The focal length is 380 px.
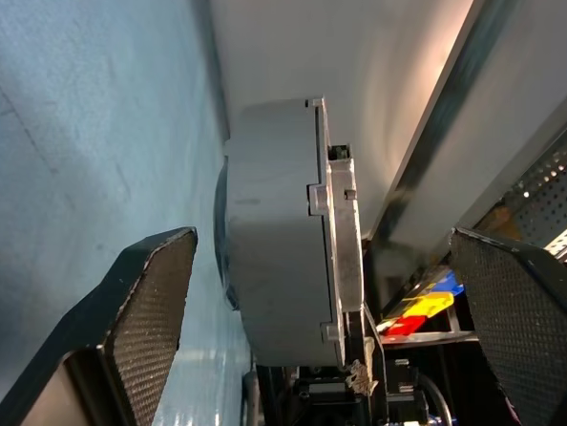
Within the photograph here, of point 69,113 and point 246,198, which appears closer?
point 246,198

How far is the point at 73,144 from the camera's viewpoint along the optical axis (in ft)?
0.586

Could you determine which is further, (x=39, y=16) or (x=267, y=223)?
(x=39, y=16)

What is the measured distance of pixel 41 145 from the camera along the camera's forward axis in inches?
6.05

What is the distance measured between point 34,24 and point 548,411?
20.6cm

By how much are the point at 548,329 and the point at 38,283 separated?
0.526 feet

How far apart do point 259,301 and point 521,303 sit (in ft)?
0.202

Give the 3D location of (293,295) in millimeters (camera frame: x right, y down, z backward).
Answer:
(3, 22, -102)

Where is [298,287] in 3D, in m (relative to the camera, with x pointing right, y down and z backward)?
(0.004, 0.020, -0.101)

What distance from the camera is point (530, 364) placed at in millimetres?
71

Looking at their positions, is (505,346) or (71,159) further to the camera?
(71,159)

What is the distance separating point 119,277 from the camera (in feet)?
0.234

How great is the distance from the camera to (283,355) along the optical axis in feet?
0.374

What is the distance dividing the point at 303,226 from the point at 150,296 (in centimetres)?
4.0

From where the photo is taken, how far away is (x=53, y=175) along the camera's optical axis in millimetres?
161

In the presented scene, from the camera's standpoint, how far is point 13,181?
0.445 ft

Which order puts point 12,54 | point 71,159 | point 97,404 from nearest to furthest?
point 97,404 → point 12,54 → point 71,159

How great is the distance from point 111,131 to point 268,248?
0.166 metres

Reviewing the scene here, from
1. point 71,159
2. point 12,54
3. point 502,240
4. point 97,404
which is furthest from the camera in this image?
point 71,159

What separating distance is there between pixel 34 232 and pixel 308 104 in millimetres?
114

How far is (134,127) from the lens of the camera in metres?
0.255

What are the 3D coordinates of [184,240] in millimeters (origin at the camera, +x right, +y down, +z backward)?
(-24, 7, -92)

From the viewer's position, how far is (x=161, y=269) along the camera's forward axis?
8.0cm
